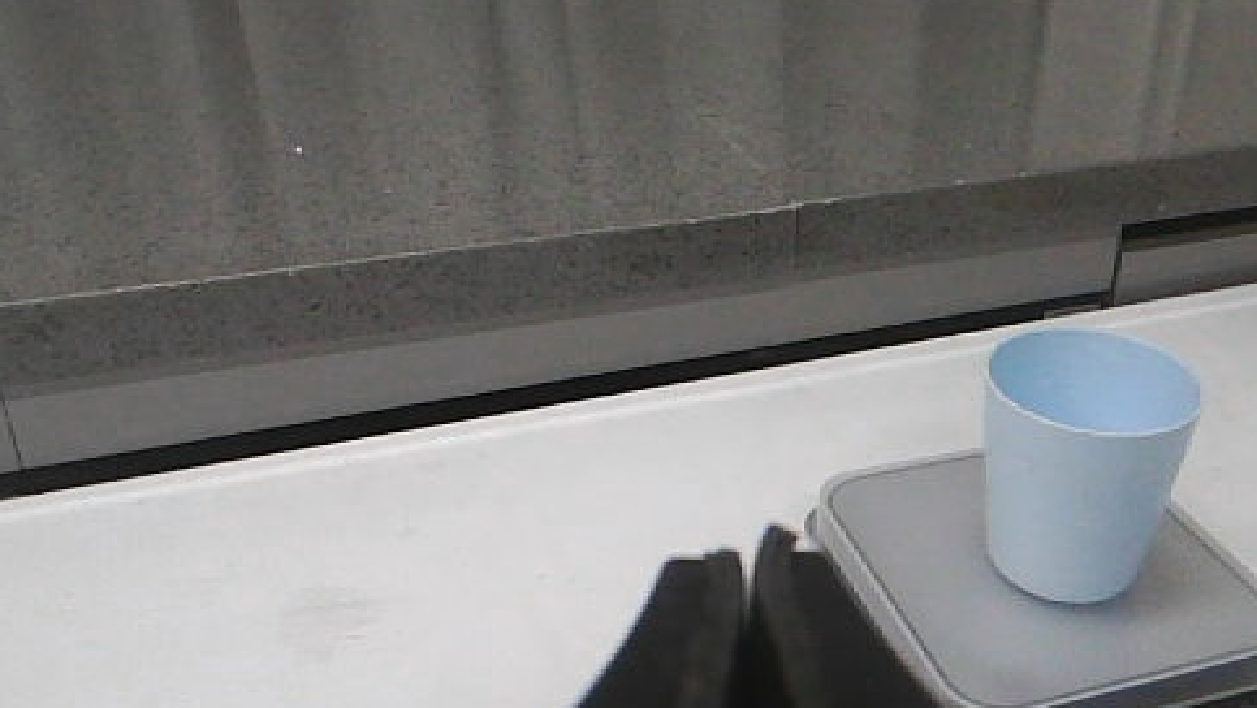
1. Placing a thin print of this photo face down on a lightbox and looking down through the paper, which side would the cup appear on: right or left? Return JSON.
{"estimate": "left"}
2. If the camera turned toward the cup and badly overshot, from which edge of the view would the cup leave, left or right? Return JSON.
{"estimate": "left"}
